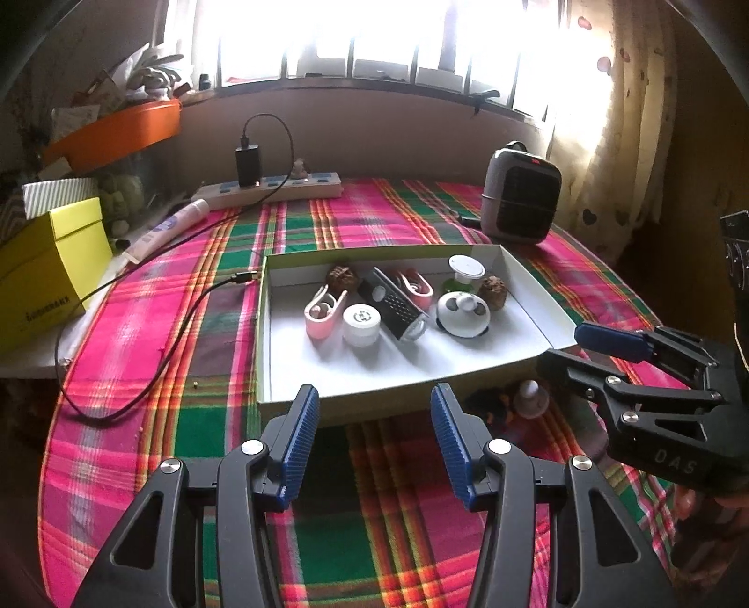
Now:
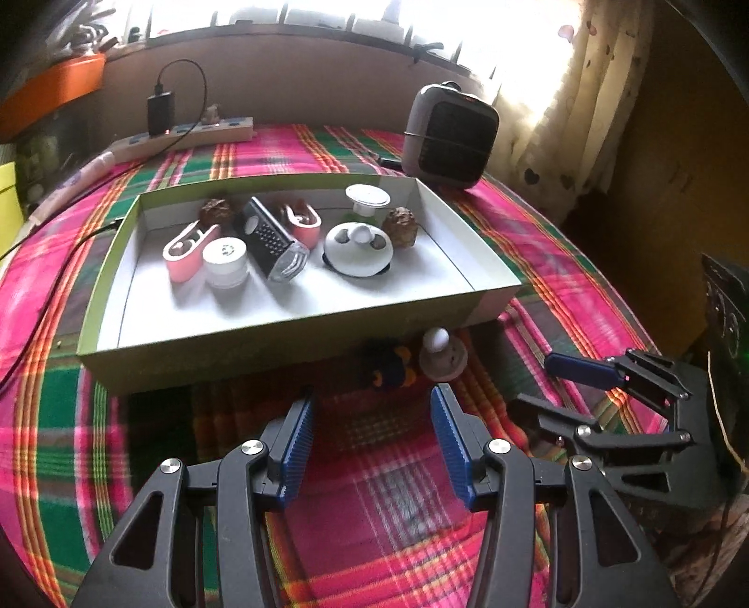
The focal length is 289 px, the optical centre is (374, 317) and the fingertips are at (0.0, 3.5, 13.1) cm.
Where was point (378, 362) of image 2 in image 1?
[490, 406]
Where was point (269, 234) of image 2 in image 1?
[399, 304]
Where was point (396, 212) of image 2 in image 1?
[490, 281]
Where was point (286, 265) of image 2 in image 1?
[413, 330]
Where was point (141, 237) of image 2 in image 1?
[269, 293]
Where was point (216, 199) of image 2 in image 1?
[340, 267]
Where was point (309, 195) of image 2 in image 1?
[416, 263]
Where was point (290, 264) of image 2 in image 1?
[415, 329]
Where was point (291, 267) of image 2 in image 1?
[415, 331]
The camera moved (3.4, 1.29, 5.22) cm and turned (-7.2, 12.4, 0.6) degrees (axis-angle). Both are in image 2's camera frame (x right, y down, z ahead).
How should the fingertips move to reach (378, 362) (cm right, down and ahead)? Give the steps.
Same point in image 1: (490, 406)
Lens distortion: too large to triangulate
Estimated depth ~ 13.3 cm
Right of the camera = (x - centre x) * depth / focal length = (378 - 374) * 13.3 / 289 = 0.2 cm
Down from the camera = (y - centre y) * depth / focal length = (362 - 317) * 13.3 / 289 = 2.1 cm
Offset = (right, down, depth) - fingertips = (0.2, 2.1, 13.3) - (0.0, 3.5, 13.1) = (0.2, -1.4, 0.2) cm
Is that point where the fingertips would close? maybe
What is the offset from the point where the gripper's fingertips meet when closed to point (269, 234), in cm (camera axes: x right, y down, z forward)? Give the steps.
Same point in image 1: (399, 304)
Lens distortion: too large to triangulate
Estimated depth ~ 15.8 cm
Right of the camera ~ -6.2 cm
Down from the camera ~ -5.0 cm
Offset = (right, down, depth) - fingertips = (-6.2, -5.0, 15.8) - (0.0, 3.5, 13.1) = (-6.2, -8.5, 2.7) cm
Is that point where the fingertips would close? no
